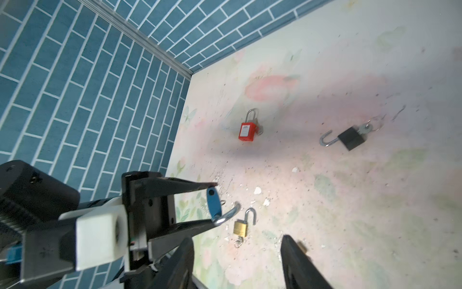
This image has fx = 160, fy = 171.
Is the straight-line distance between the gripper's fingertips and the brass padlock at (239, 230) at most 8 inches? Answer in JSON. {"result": false}
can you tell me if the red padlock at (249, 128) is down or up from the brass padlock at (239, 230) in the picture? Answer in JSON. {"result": "up"}
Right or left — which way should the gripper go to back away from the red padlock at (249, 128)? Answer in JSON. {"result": "left"}
